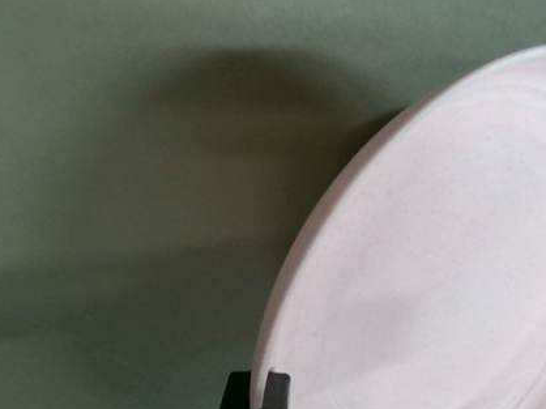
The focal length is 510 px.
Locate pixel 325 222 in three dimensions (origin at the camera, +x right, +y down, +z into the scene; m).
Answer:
(0.014, 0.005, 0.137)

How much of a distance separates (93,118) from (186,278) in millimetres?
81

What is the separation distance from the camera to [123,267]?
8.55 inches

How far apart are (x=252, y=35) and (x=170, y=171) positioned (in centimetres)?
6.4

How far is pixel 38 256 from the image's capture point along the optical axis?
202mm

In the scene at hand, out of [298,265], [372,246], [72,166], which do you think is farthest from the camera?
[72,166]

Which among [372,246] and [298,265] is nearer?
[298,265]

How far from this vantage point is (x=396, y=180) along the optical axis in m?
0.165

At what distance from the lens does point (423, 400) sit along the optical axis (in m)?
0.210

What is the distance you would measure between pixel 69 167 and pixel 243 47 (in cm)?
8.3

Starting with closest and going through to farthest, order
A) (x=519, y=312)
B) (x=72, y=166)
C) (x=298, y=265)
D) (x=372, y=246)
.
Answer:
(x=298, y=265)
(x=372, y=246)
(x=72, y=166)
(x=519, y=312)

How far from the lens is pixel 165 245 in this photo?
22.2cm

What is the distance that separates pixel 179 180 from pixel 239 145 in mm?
30

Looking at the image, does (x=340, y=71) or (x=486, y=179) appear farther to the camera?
(x=340, y=71)

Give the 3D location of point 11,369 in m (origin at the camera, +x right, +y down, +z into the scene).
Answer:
(-0.110, 0.069, 0.212)

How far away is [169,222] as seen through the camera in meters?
0.219

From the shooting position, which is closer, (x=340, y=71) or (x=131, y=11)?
(x=131, y=11)

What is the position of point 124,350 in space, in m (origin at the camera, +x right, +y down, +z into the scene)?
(-0.068, 0.067, 0.230)

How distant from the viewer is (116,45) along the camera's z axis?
189 millimetres

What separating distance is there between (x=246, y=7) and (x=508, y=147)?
0.113 meters

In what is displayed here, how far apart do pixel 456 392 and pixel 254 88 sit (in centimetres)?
15.9

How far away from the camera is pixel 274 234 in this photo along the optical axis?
0.792ft

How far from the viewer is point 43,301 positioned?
208 mm
